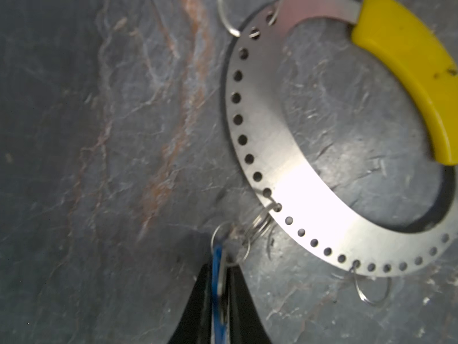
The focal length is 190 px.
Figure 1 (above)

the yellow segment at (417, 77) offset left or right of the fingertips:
8.4cm right
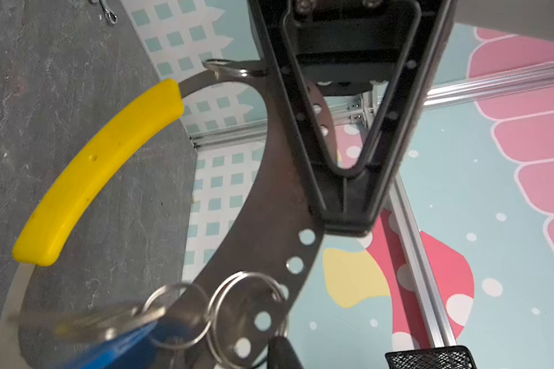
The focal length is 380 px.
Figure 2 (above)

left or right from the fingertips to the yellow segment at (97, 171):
left
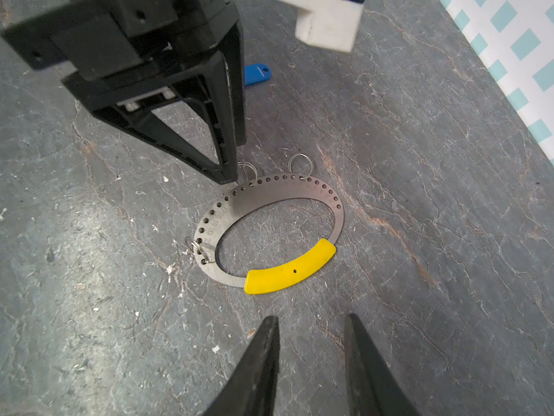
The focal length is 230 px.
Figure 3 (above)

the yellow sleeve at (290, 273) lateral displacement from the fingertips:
1.6cm left
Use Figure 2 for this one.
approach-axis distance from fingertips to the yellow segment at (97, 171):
6.0cm
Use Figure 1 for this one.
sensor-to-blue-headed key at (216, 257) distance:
9.2cm
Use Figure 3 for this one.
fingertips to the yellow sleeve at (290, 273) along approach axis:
8.4cm
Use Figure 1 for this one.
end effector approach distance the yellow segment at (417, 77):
2.5cm
